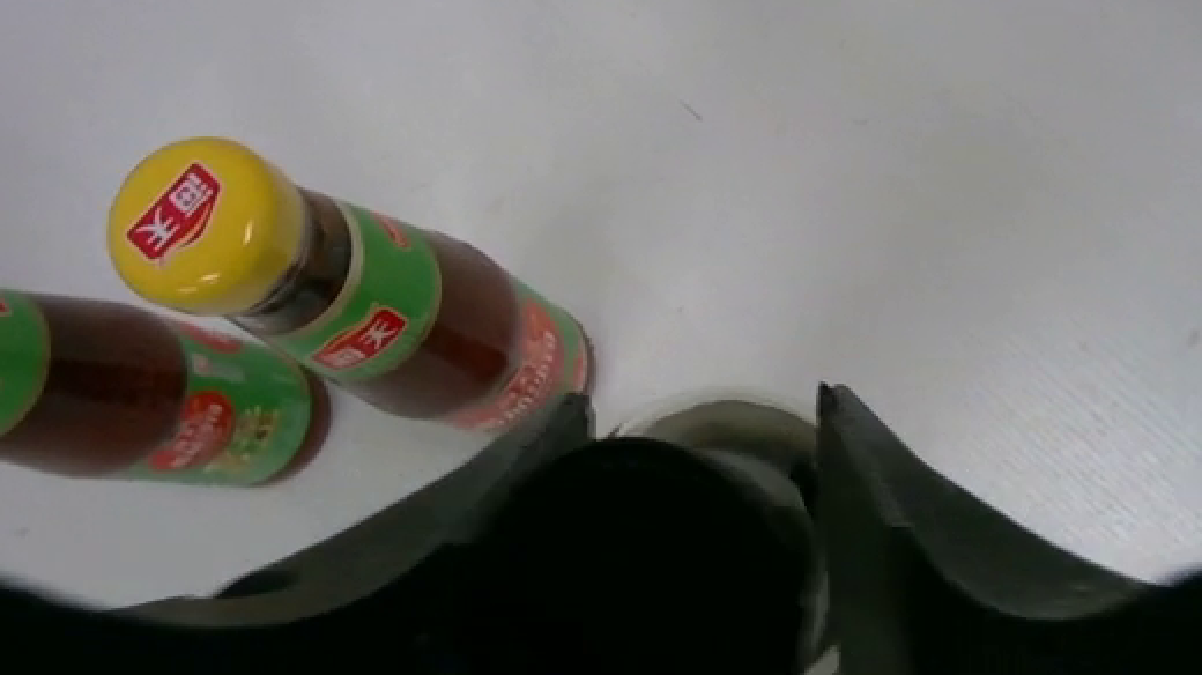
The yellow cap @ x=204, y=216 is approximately 3.4 centimeters in width.
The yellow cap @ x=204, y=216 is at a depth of 16.4 centimeters.
